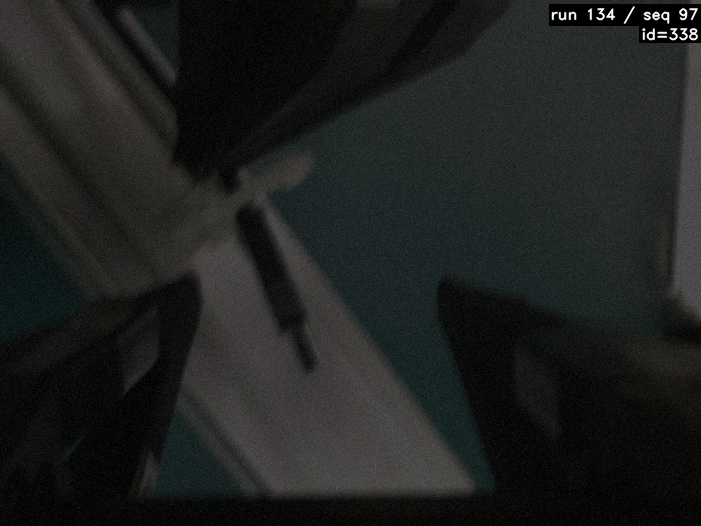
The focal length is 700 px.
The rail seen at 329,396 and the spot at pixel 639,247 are 8.6 in apart.
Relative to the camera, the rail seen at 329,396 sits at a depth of 8.7 in.
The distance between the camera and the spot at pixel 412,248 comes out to 11.2 in.
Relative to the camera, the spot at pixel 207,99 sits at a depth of 5.9 in.
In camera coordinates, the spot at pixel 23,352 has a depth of 3.8 in.
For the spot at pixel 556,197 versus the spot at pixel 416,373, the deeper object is the spot at pixel 556,197.
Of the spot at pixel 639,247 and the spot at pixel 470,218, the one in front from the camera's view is the spot at pixel 470,218.
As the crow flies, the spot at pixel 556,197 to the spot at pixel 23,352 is 11.3 in.
